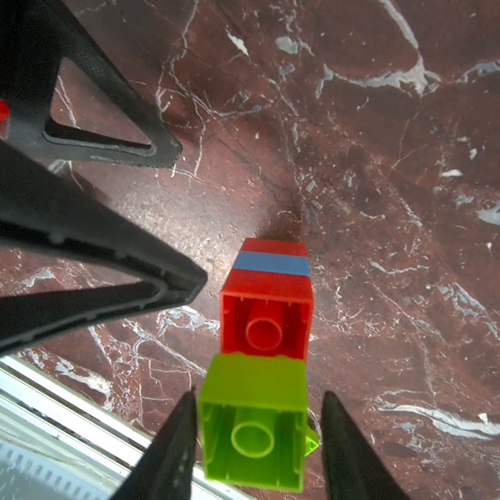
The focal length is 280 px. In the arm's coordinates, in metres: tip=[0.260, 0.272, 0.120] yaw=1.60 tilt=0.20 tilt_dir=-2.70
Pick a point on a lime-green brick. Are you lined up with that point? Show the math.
Lime-green brick: pixel (252, 416)
Going straight down, the gripper lands at: (259, 406)
Error right in the image ≈ -0.002 m
Error up in the image ≈ 0.005 m, ignoring height (the point only appears below the landing spot because of the viewpoint)
Image right, in the arm's axes = (cos(yaw), sin(yaw)) = (cos(1.60), sin(1.60)) = (-0.029, 1.000)
Image up, in the arm's axes = (-sin(yaw), cos(yaw)) = (-1.000, -0.029)
Move = error right × image right + error up × image up = -0.002 × (-0.029, 1.000) + 0.005 × (-1.000, -0.029) = (-0.005, -0.002) m
Target = tip + move = (0.260, 0.272) + (-0.005, -0.002) = (0.255, 0.270) m
Distance to move = √((-0.005)² + (-0.002)²) = 0.005 m
Lined up (within 0.02 m)? 0.005 < 0.02, so yes
